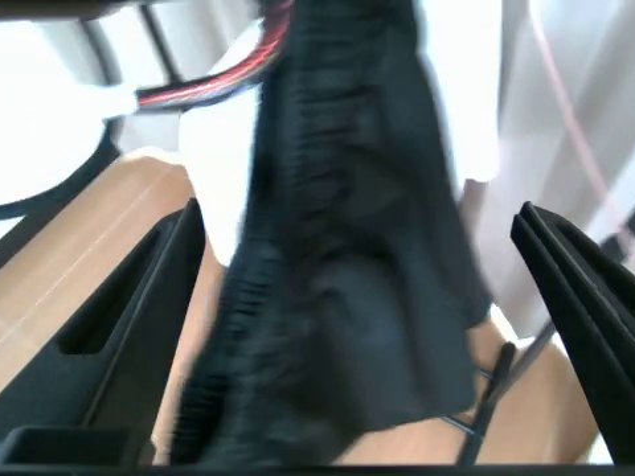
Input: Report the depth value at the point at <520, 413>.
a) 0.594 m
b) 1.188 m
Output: b
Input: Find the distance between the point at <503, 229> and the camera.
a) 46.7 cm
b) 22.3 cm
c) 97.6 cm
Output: c
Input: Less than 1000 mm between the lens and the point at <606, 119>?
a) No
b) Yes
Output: b
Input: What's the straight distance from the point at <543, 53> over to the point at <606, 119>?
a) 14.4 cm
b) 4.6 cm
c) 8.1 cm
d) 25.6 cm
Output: a
